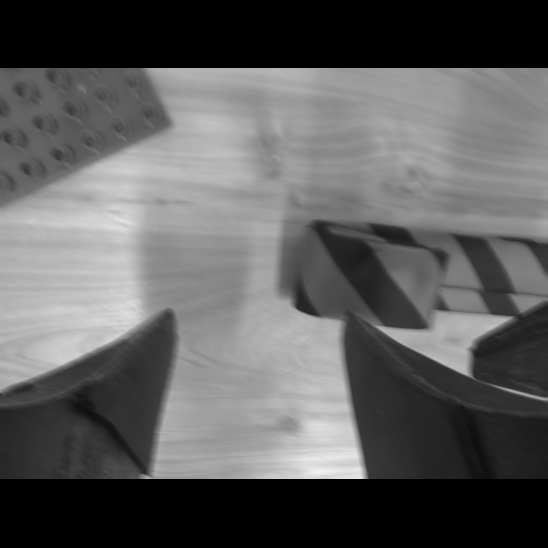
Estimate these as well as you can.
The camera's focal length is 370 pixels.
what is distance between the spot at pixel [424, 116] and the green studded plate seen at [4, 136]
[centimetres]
23.2 cm
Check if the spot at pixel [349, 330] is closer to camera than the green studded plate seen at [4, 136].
yes
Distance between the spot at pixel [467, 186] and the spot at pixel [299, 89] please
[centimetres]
12.6 cm
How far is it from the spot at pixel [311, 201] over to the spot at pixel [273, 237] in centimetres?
3.2 cm
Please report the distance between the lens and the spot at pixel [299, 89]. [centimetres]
21.2 cm
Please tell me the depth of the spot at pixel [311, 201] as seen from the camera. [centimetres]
22.3 cm
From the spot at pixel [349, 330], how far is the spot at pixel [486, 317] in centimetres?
17.5 cm
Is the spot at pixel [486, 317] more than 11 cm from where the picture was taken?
yes
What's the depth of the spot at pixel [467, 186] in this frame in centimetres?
24.5 cm
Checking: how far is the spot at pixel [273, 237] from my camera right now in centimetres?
22.0 cm
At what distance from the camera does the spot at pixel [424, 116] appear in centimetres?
23.2 cm
